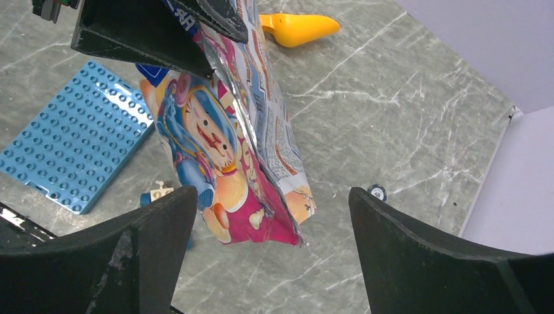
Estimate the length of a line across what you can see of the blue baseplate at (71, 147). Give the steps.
True size ≈ 18.8 cm
Endpoints: (38, 190), (123, 81)
Size in the image = sqrt((123 - 38)^2 + (190 - 81)^2) = 138 px
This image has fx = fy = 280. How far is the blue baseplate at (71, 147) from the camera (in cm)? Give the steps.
Depth = focal length * true size / size in the image = 280 * 18.8 / 138 = 38.1 cm
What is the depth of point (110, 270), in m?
0.076
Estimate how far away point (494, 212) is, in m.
0.559
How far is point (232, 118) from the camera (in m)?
0.219
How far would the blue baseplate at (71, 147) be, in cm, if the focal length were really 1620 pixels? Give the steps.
Depth = focal length * true size / size in the image = 1620 * 18.8 / 138 = 220.7 cm
